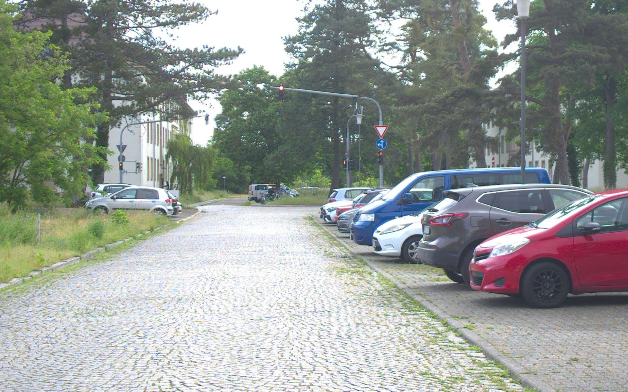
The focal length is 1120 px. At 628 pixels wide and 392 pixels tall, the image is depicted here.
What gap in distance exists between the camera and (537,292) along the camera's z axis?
13951 mm

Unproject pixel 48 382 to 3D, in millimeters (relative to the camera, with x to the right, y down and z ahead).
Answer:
(-2018, 1453, 8580)

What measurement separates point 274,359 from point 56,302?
19.5ft

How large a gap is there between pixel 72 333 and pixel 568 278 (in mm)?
6212

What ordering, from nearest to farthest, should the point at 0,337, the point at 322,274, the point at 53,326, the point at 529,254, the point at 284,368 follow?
the point at 284,368 < the point at 0,337 < the point at 53,326 < the point at 529,254 < the point at 322,274

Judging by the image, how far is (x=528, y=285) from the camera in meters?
14.0

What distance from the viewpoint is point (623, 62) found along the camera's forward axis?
49.7 meters

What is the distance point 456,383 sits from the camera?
902cm

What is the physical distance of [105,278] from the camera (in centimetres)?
1852

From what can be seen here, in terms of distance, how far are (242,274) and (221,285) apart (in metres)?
1.98

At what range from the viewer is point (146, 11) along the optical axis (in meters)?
72.9

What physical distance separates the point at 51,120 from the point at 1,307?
3147 centimetres

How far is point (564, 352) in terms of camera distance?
414 inches

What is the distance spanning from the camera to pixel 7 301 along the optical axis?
50.9 feet

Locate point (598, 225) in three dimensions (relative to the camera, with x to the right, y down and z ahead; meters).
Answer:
(3.60, 0.42, 14.08)

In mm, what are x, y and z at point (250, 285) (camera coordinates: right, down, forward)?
(-922, 1402, 16815)

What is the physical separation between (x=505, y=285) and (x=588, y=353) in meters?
3.76

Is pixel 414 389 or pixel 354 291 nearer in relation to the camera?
pixel 414 389

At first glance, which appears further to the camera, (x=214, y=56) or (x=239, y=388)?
(x=214, y=56)

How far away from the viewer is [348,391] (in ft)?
27.2

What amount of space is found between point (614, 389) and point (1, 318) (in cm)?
728

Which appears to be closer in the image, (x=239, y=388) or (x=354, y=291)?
(x=239, y=388)

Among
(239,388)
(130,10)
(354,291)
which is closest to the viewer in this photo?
(239,388)
